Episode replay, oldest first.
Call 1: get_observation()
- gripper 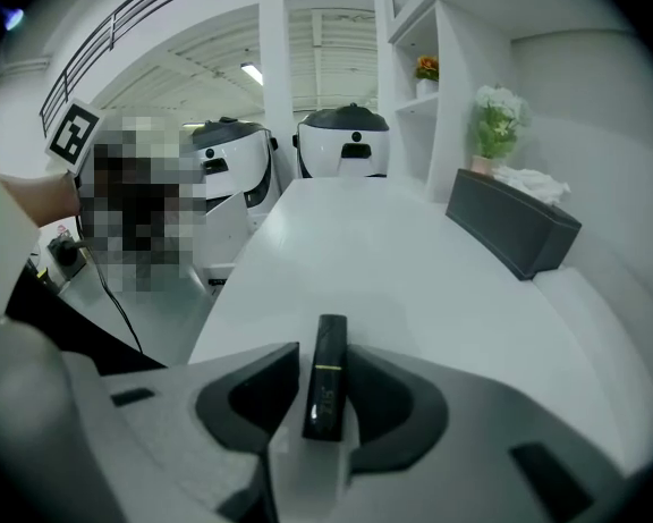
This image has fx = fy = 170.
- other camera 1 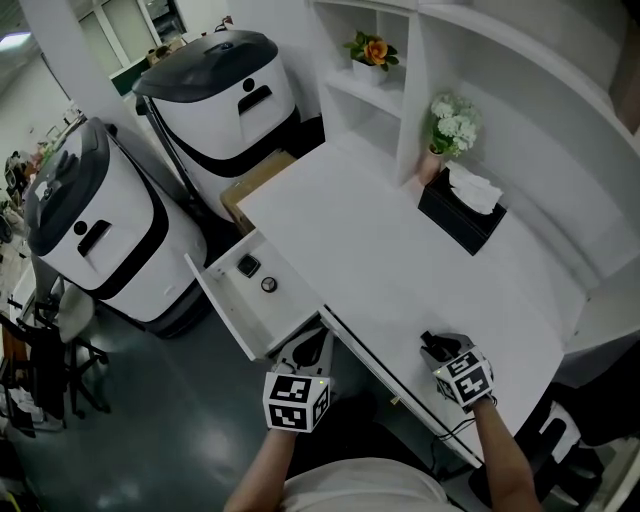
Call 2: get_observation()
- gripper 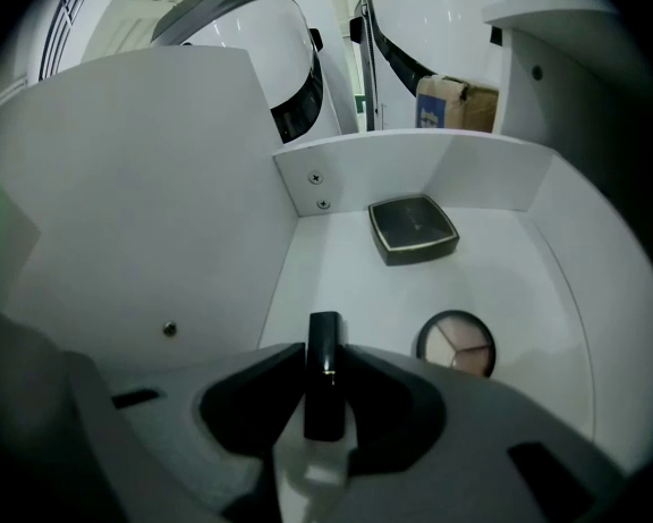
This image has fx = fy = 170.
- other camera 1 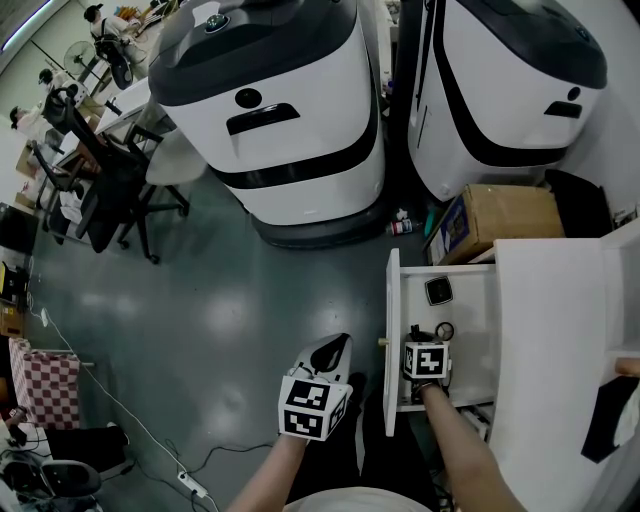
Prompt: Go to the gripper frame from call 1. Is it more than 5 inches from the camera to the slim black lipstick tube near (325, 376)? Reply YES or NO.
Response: NO

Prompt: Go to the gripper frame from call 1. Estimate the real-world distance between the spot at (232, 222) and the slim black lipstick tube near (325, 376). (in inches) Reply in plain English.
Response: About 23.3 inches.

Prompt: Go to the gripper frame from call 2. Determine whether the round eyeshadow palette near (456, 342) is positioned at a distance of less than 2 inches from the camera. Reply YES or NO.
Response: NO

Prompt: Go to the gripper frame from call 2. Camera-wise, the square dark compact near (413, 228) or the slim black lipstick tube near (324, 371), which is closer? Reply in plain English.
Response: the slim black lipstick tube

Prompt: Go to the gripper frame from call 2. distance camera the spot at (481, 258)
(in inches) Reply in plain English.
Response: Estimated at 4.5 inches.

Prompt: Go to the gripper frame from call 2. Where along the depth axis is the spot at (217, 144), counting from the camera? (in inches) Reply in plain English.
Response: Maybe 3.3 inches.

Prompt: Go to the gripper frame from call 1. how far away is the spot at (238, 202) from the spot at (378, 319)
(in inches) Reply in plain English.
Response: Close to 25.2 inches.

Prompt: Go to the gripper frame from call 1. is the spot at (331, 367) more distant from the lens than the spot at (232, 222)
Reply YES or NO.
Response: NO

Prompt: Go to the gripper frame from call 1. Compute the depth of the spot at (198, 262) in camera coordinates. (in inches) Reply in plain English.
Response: Somewhere near 14.9 inches.

